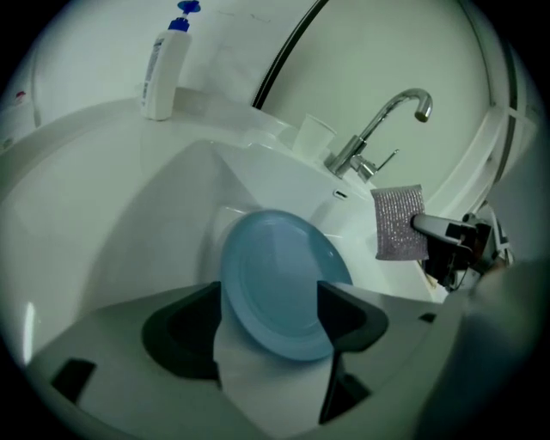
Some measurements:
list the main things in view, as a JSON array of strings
["sink", "faucet", "plate", "pump bottle", "cup", "sponge", "gripper jaws"]
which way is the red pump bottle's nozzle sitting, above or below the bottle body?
The nozzle is above the body, but the bottle is white with a blue pump, not red.
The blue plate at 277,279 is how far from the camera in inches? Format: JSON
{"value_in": 8}
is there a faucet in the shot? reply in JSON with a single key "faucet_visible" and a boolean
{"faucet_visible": true}
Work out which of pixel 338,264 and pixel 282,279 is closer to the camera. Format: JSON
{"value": "pixel 282,279"}
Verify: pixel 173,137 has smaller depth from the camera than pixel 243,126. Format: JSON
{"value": true}
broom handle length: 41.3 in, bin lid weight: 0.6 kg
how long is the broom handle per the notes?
41.3 in
